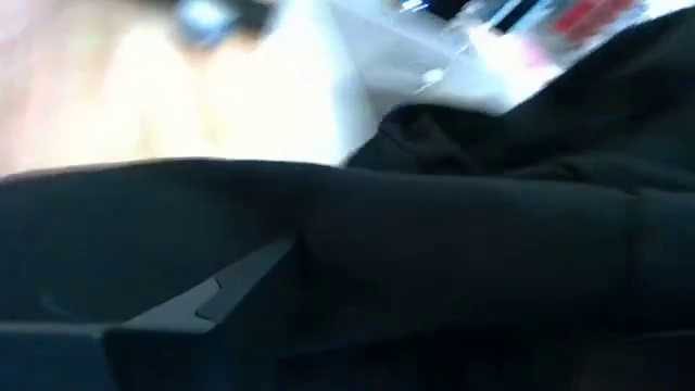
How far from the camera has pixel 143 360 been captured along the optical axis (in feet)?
0.130

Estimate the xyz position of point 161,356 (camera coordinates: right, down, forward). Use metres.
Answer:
(-0.023, 0.020, 0.043)

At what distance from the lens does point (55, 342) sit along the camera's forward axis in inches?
1.38

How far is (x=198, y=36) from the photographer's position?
398mm

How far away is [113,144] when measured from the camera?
0.295m

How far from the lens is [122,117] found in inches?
12.24

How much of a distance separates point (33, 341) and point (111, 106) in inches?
13.55

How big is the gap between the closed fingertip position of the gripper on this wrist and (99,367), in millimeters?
81

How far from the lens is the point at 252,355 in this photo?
72mm

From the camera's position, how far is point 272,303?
0.267 ft

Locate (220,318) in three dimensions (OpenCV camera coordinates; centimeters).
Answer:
(-2.1, 2.0, 5.8)

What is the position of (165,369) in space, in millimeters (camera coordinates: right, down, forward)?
(-23, 22, 43)

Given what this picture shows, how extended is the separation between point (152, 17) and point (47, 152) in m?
0.205

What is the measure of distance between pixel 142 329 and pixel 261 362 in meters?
0.044

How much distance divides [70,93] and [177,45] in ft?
0.420

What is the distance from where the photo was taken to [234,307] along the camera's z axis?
0.204ft

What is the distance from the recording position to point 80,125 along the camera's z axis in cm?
28.9

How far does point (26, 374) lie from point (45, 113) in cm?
33.2

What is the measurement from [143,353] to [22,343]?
11 millimetres
